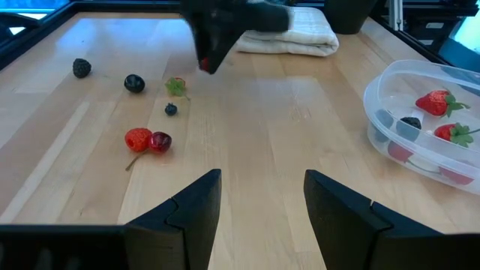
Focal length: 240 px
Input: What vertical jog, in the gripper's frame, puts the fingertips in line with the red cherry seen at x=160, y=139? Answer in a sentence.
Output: The TCP, moving up or down in gripper coordinates to center on the red cherry seen at x=160, y=139, needs to go 28 mm down.
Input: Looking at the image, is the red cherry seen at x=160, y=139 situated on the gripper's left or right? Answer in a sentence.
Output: With respect to the fingers, the red cherry seen at x=160, y=139 is located on the left.
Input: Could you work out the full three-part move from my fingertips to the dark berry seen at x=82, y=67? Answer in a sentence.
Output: Expressed in the hand's own frame, the displacement to the dark berry seen at x=82, y=67 is 238 mm to the left, 33 mm up and 259 mm forward.
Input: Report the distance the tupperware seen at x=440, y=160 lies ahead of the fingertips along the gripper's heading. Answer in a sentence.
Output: Along the tool axis, the tupperware seen at x=440, y=160 sits beyond the tool tip by 92 mm.
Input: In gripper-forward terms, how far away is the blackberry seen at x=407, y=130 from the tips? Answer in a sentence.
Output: The approach depth from the fingertips to the blackberry seen at x=407, y=130 is about 112 mm.
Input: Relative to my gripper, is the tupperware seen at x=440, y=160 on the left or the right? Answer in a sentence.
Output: Aligning the TCP with the tupperware seen at x=440, y=160 requires a shift to the right.
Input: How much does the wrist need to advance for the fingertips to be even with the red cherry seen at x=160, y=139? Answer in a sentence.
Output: Ignoring sideways offset, the red cherry seen at x=160, y=139 is ahead of the fingertips along the gripper's pointing direction by 129 mm.
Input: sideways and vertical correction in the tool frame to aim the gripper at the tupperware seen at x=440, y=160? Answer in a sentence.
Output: In the gripper frame, pointing the fingers straight at the tupperware seen at x=440, y=160 calls for a shift of 160 mm to the right and 33 mm down.
